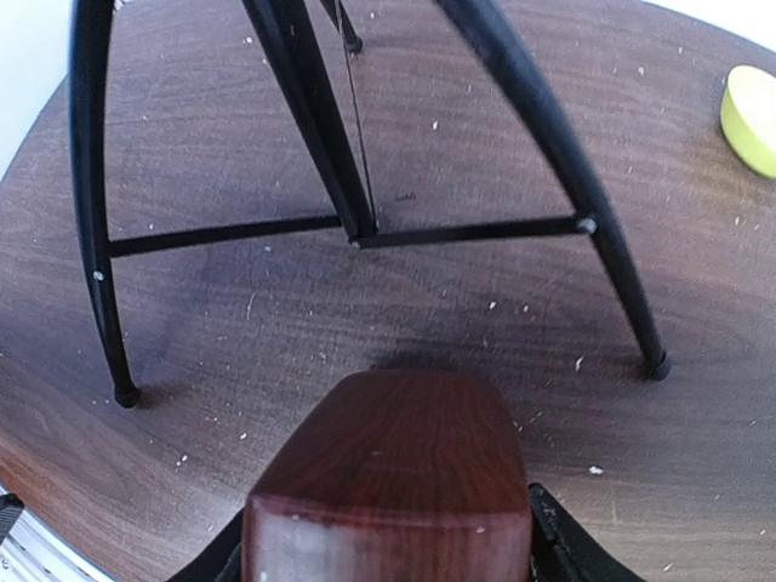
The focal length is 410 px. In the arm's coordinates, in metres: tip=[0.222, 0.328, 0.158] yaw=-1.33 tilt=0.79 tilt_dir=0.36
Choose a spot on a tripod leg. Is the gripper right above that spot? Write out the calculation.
Tripod leg: at (92, 17)
Spot straight below the gripper: (401, 508)
Gap right in the picture ≈ -0.070 m
Gap up in the picture ≈ 0.112 m
Picture right, in the arm's axes = (cos(yaw), sin(yaw)) = (cos(-1.33), sin(-1.33)) = (0.238, -0.971)
Picture up, in the arm's axes = (-sin(yaw), cos(yaw)) = (0.971, 0.238)
Move = gap right × picture right + gap up × picture up = -0.070 × (0.238, -0.971) + 0.112 × (0.971, 0.238) = (0.092, 0.095) m
New position = tip + move = (0.222, 0.328) + (0.092, 0.095) = (0.314, 0.423) m
Distance to move = √(0.092² + 0.095²) = 0.132 m
Lined up (within 0.02 m)? 0.132 ≥ 0.02, so no
